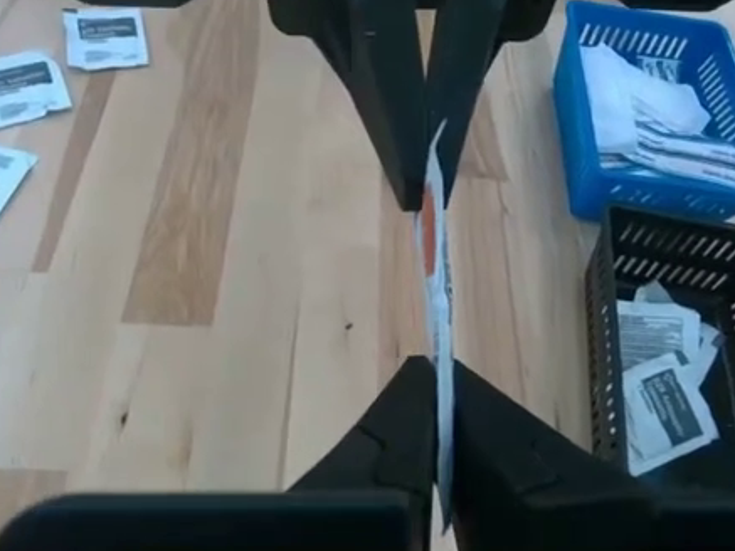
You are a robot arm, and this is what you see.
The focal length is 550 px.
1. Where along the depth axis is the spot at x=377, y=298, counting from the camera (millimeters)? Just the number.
299
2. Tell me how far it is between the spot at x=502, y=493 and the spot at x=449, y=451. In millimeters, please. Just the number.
22
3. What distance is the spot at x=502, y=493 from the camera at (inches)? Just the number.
2.5
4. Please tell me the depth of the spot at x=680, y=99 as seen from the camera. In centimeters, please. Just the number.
35.3
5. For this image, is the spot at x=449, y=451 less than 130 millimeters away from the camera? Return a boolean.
true
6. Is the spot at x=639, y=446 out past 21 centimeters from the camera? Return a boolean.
true
